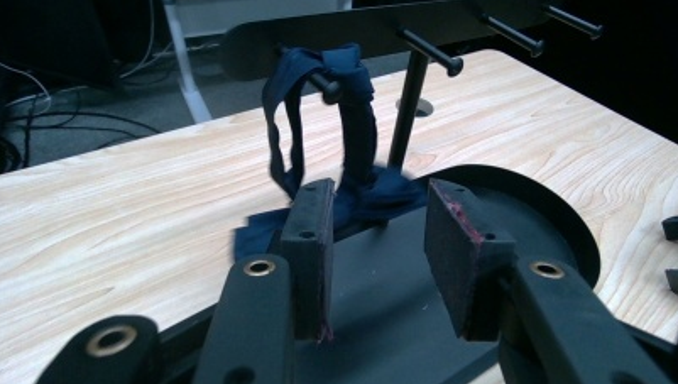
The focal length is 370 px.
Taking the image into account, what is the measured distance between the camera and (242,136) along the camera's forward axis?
41.1 centimetres

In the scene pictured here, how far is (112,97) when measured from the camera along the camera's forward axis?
1542 millimetres

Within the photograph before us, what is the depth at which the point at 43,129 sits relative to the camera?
137.1 centimetres

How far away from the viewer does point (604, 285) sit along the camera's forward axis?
30.2 centimetres

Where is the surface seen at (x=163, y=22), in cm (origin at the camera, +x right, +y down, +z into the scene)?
(-79.4, -76.4, 165.6)

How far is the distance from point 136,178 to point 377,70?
1701 mm

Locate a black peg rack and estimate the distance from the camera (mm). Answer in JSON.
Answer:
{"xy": [384, 27], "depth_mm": 175}

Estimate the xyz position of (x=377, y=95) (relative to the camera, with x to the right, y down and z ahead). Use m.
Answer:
(0.052, -0.129, 0.491)

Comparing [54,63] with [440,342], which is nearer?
[440,342]

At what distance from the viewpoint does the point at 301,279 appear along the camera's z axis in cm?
7.5

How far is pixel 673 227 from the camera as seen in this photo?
331mm

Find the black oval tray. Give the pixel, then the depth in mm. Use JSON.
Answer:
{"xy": [535, 208], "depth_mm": 351}

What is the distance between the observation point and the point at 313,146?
0.406 metres

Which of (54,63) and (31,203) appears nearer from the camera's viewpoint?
(31,203)

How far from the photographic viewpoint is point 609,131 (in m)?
0.466

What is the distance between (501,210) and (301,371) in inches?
9.22

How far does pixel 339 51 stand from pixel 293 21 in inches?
1.02

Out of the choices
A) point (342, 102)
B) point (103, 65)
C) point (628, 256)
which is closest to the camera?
point (342, 102)

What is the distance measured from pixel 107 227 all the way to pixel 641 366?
0.357 meters
